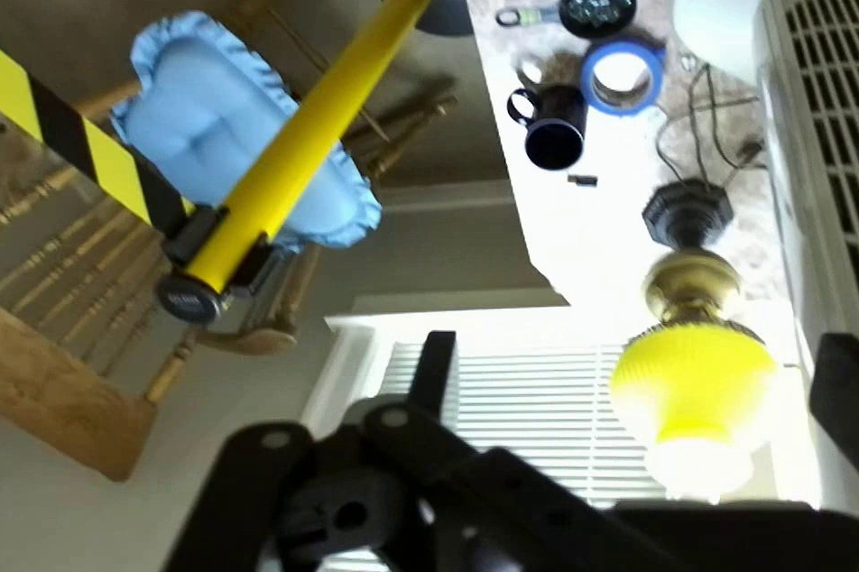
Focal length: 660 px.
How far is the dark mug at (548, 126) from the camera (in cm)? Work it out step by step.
Actual size ≈ 10.5 cm
Edge pixels: (545, 89), (553, 169)
Size in pixels = √((553 − 545)² + (169 − 89)²) = 80 px
Distance from the camera = focal length × actual size ÷ size in pixels = 660 × 10.5 ÷ 80 = 86.6 cm
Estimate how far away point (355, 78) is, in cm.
88.3
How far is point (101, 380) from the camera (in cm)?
120.8
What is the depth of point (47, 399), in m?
1.15
